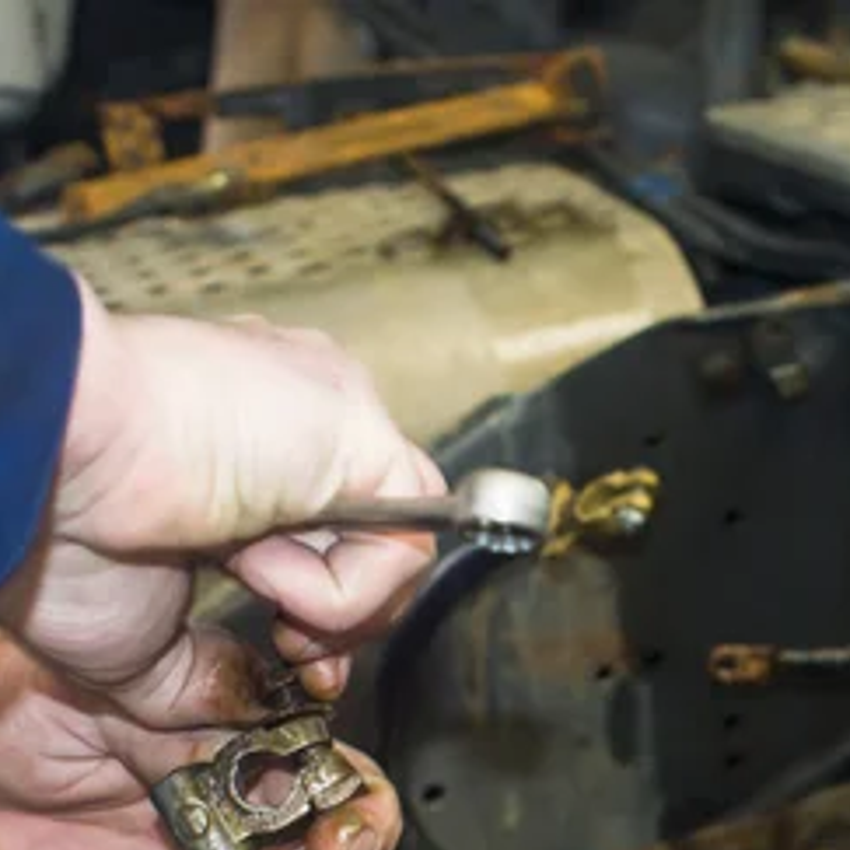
> How far does the perforated metal panel @ <414, 278> lie from the point of view of this shot? A rough figure will do. Reply in plain English.
1.7 m or so.
